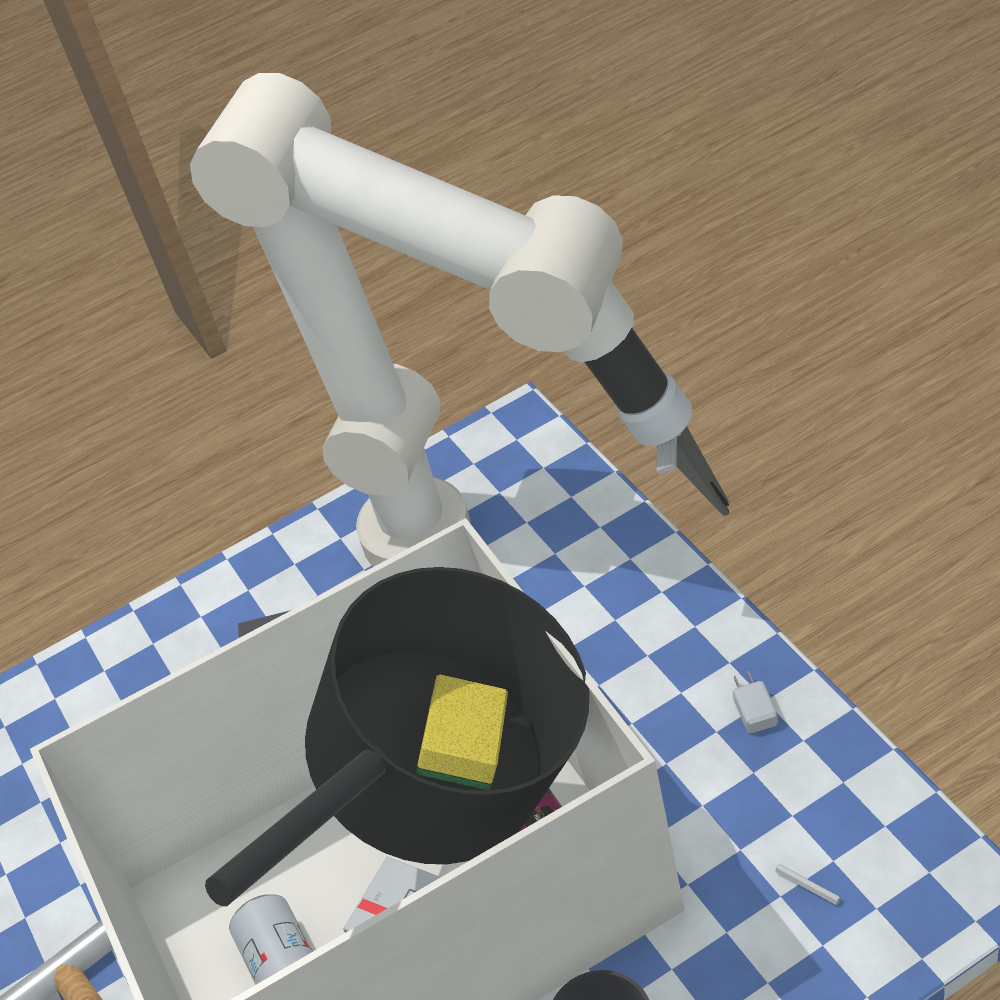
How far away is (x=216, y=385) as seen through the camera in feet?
10.448

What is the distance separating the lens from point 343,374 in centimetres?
150.0

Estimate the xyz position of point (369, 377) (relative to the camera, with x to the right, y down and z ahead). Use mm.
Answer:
(-119, -111, 1510)

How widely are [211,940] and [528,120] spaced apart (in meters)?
2.502

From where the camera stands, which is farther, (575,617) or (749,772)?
(575,617)

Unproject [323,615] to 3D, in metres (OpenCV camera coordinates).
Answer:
(-0.147, 0.096, 1.387)

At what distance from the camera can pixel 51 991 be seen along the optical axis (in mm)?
1406

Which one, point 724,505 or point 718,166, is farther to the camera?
point 718,166

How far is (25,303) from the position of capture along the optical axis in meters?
3.475

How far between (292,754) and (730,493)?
56.10 inches

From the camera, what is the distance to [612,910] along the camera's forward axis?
4.298ft

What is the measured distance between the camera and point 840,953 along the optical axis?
1318 millimetres

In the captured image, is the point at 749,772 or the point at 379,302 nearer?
the point at 749,772

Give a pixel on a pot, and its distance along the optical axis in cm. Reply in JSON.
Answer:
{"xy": [393, 714], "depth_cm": 133.5}

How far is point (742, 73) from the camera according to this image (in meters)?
3.575

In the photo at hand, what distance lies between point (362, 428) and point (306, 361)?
1678 millimetres

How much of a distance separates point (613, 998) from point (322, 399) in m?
1.964

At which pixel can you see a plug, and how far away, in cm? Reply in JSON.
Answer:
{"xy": [755, 706], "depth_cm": 146.7}

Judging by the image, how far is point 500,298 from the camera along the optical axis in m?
1.324
